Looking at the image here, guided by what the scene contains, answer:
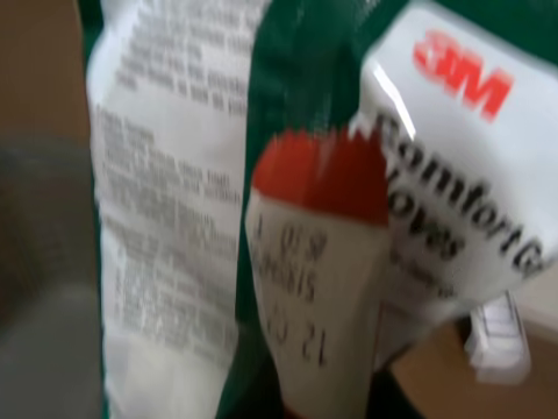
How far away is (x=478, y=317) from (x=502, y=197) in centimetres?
66.6

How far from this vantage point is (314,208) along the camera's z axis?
0.188 ft

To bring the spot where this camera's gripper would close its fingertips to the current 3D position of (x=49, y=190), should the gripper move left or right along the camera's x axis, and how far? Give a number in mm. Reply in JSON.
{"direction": "left", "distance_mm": 287}

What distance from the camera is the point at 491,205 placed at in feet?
0.189

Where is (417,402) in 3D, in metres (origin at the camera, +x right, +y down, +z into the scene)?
(0.217, 0.301, 0.567)

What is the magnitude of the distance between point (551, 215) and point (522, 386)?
729 mm

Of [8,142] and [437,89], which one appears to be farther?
[8,142]

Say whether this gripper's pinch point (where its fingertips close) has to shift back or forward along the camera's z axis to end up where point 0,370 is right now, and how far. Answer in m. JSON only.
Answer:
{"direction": "forward", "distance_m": 0.413}

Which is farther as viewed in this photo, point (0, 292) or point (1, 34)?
point (1, 34)

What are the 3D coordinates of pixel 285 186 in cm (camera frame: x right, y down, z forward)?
(0.1, -0.4, 5.9)

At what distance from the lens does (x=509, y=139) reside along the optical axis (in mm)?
56

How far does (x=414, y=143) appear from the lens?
59mm

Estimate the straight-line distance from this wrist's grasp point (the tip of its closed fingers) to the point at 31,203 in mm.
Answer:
507

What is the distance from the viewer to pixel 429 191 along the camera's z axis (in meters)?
0.060

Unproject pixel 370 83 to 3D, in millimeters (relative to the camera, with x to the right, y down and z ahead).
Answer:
(15, -21, 61)

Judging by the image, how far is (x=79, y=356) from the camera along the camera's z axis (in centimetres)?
52.8

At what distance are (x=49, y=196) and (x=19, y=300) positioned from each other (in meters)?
0.164

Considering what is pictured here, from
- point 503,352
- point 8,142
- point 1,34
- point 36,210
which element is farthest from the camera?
point 1,34

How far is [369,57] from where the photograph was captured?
0.202 ft

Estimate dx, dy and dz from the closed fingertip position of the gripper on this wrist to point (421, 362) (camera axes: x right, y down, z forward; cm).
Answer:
(23.4, 22.6, 52.4)

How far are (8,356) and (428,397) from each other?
597mm

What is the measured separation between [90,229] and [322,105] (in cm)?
52.0

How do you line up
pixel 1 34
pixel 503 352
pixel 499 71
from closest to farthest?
pixel 499 71 → pixel 503 352 → pixel 1 34

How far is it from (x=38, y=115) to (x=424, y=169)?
2.694ft

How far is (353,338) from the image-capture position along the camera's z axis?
0.187ft

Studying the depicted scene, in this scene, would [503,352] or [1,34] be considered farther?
[1,34]

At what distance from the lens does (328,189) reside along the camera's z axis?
0.188ft
